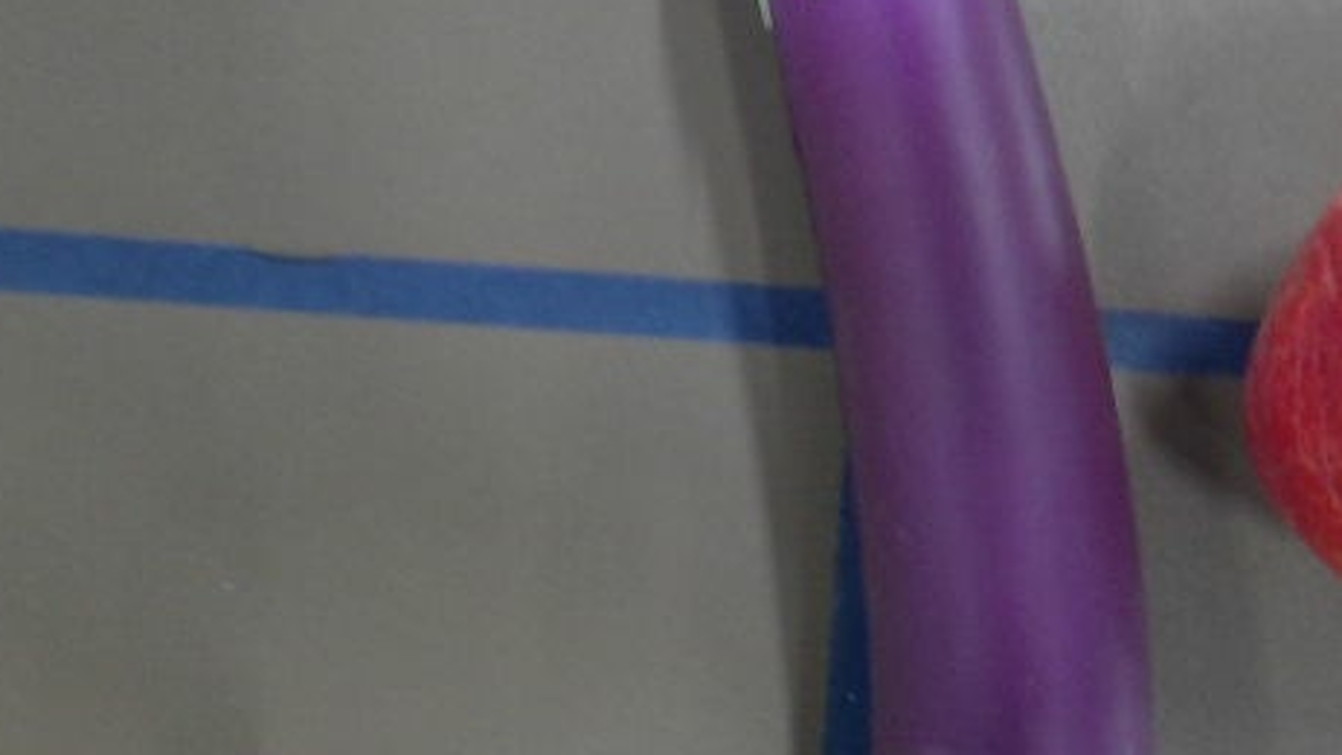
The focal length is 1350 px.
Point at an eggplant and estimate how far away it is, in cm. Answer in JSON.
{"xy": [986, 463], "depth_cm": 19.2}
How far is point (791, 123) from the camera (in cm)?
20.6
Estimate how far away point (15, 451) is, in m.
0.219
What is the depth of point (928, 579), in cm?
19.6
